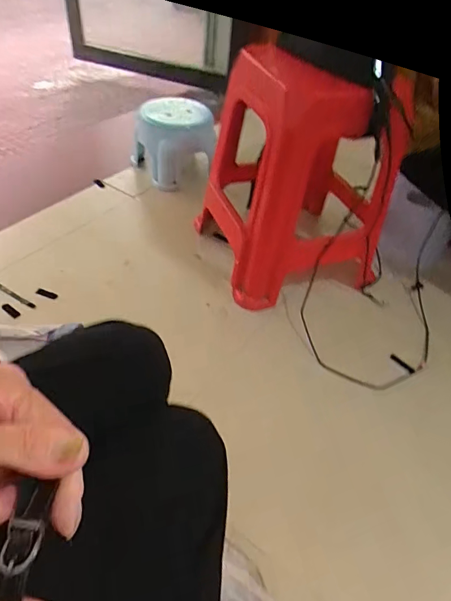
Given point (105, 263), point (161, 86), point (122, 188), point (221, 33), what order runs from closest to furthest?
point (105, 263)
point (122, 188)
point (161, 86)
point (221, 33)

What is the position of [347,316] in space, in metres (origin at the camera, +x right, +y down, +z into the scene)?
(0.315, 0.040, 1.083)

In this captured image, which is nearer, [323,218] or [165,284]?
[165,284]

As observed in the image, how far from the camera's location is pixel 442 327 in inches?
42.04

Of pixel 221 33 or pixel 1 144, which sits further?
pixel 221 33

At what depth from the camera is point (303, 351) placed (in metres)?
0.919

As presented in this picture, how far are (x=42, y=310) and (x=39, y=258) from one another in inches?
5.81

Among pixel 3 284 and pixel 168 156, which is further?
pixel 168 156

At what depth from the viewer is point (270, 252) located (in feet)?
3.306

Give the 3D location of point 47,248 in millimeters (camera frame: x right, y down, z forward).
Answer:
(-454, -134, 1071)

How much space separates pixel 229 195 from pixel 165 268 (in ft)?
1.076

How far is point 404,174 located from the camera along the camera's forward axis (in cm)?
111.8

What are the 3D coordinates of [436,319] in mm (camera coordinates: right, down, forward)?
(541, 49, 1077)

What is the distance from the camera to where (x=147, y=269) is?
109.3cm

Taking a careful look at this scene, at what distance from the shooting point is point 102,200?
121.0cm

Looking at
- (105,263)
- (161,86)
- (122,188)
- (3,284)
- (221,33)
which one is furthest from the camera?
(221,33)

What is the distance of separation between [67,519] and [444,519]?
817 millimetres

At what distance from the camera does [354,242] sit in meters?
1.011

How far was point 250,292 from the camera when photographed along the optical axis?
102.6 centimetres

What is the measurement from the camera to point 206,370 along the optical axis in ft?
2.991

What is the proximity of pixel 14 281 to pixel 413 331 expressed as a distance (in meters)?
0.993

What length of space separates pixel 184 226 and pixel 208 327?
1.291 ft

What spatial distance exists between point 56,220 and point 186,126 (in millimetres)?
533
